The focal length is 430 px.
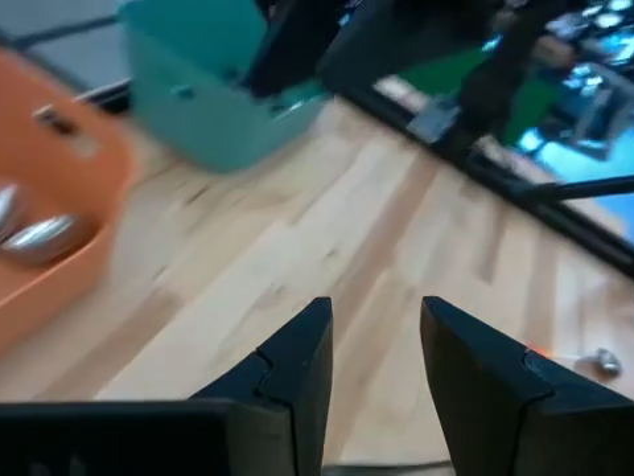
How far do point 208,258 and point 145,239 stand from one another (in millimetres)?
59

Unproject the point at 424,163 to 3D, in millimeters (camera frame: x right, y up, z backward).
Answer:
(171, 118, -672)

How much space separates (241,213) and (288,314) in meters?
0.130

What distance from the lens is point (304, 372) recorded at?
6.7 centimetres

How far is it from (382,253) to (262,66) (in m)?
0.343

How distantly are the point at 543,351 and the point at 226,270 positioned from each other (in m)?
0.373

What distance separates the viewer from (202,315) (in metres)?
0.375

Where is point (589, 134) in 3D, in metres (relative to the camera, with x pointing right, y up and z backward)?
(1.399, 0.532, -2.116)

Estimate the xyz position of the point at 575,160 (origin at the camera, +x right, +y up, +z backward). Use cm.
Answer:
(143.4, 42.9, -229.4)

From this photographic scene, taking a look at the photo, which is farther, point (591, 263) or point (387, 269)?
point (591, 263)

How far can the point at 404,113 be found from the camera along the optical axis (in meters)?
0.731

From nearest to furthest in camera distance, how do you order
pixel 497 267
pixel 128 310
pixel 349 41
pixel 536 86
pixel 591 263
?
pixel 349 41 < pixel 128 310 < pixel 497 267 < pixel 591 263 < pixel 536 86

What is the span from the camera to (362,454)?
339 mm

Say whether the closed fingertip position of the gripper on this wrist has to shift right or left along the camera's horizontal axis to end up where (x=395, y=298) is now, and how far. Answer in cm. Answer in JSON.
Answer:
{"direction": "right", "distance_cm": 7.0}

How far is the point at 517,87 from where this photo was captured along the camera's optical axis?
0.594m

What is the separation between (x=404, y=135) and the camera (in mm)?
704

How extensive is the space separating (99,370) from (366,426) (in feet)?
0.697

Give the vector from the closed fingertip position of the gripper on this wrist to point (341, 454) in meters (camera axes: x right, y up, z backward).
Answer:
(0.004, -0.150, -0.225)

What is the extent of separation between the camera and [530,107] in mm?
2036

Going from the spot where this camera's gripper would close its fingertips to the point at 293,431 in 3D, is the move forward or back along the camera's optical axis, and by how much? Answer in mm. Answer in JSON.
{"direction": "back", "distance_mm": 50}

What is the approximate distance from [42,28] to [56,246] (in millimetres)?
2057

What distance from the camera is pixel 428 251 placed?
53.3cm

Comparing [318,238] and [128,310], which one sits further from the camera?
[318,238]

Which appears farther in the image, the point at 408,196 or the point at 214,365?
the point at 408,196

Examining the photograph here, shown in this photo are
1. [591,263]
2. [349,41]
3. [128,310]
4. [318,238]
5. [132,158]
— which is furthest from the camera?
[591,263]

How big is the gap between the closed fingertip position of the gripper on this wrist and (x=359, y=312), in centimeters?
33.1

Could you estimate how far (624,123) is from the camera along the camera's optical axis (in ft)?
6.516
